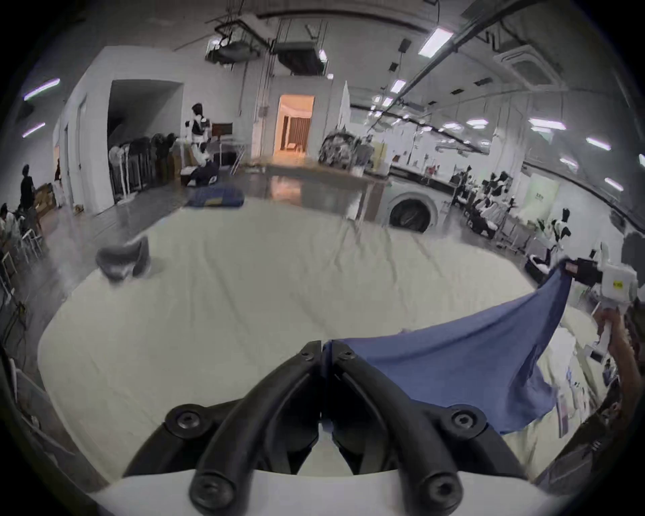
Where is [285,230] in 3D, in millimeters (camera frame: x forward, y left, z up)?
(684, 137, 102)

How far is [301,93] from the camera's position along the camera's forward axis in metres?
4.498

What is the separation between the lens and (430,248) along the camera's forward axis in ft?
2.552

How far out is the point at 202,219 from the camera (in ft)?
2.132

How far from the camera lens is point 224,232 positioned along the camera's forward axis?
0.600 meters

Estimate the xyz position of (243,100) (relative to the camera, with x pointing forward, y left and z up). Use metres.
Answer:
(4.066, 2.353, 4.664)

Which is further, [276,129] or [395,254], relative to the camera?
[276,129]

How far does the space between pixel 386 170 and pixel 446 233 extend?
8.022ft

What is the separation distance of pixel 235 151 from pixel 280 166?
4.642 meters

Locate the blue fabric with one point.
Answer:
[453, 352]

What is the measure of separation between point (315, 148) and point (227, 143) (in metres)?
2.707

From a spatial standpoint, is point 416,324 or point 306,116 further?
point 306,116

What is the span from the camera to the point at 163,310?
31.2cm

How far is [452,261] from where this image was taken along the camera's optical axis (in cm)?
71.8

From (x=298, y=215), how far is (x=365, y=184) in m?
0.670

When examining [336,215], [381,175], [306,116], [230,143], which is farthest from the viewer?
[306,116]

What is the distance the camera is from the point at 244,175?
13.172 ft

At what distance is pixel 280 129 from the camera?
529.1 centimetres
